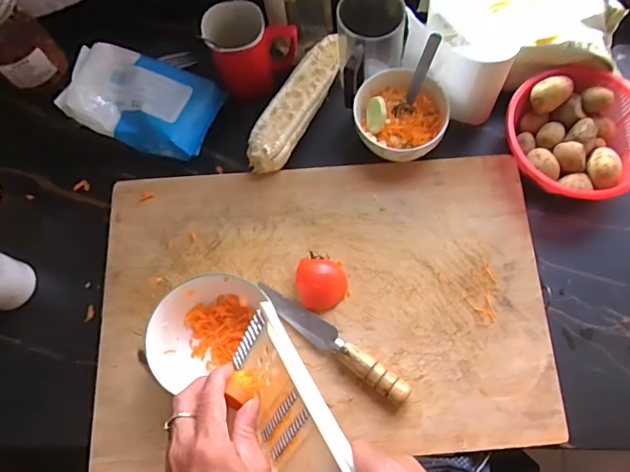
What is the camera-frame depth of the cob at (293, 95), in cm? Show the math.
Opposite edges: (336, 34), (252, 172)
Real size across the view ≈ 20.5 cm
Apparent size = sqrt((336 - 252)^2 + (172 - 34)^2) = 162 px
Focal length ≈ 450 px
Distance from the camera = focal length * real size / apparent size = 450 * 20.5 / 162 = 56.9 cm
